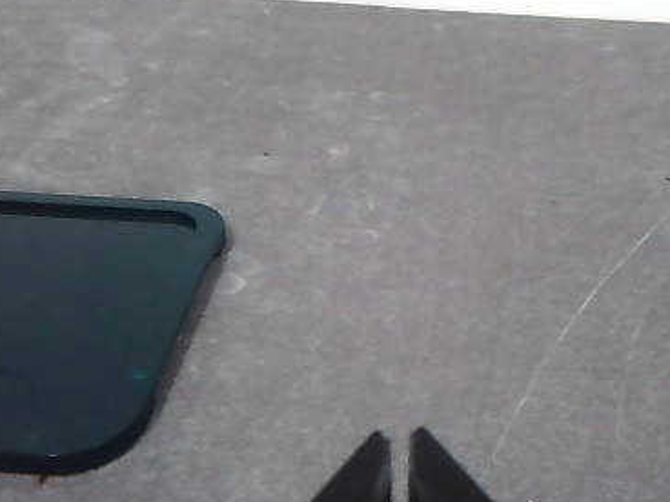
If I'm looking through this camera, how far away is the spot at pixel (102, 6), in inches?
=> 26.4in
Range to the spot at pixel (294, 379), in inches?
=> 12.0in
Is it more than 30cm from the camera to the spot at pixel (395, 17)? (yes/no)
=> yes
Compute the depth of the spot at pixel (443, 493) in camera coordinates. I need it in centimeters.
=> 9.8cm
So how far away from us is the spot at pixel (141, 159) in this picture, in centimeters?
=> 45.4cm
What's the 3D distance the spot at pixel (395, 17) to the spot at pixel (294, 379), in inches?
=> 17.4in
